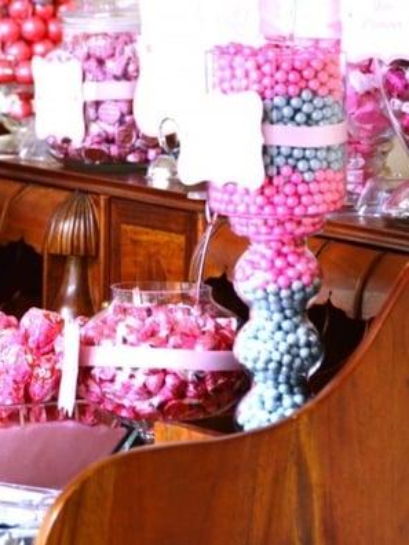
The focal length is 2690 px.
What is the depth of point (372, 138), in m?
2.27
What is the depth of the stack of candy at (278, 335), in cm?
206.5
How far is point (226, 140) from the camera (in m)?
2.03
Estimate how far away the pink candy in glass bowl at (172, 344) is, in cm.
215.2
